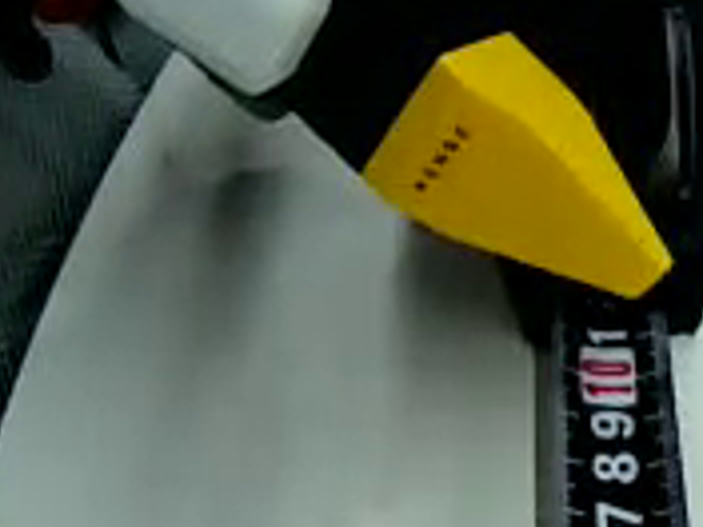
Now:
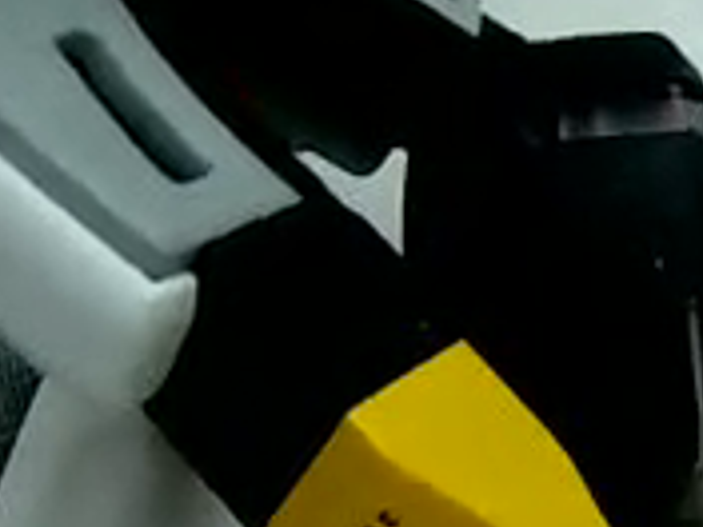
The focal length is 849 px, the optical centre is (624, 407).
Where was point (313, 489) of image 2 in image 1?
[409, 119]
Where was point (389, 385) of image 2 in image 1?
[464, 47]
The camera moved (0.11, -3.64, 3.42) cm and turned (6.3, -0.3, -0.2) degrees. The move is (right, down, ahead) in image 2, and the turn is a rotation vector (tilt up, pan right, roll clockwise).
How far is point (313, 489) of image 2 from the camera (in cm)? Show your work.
Match in image 1: (409, 119)
Lens distortion: too large to triangulate
Depth ≈ 8.6 cm
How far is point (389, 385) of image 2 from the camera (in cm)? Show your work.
Match in image 1: (464, 47)
Lens distortion: too large to triangulate
Depth ≈ 8.6 cm
